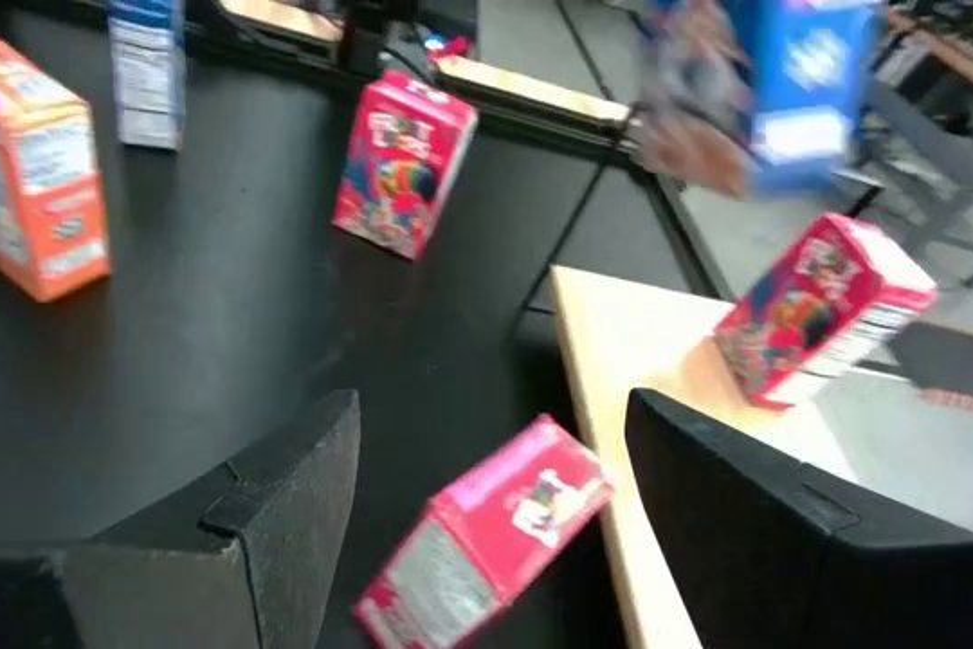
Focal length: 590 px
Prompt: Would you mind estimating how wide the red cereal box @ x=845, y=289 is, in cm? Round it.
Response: Approximately 8 cm.

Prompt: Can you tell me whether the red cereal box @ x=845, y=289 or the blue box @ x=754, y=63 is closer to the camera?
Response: The blue box.

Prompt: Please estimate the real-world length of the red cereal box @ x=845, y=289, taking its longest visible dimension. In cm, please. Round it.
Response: Approximately 13 cm.

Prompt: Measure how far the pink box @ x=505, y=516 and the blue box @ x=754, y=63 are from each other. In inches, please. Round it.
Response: Approximately 7 in.

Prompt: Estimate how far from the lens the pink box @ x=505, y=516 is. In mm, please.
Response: Approximately 206 mm.

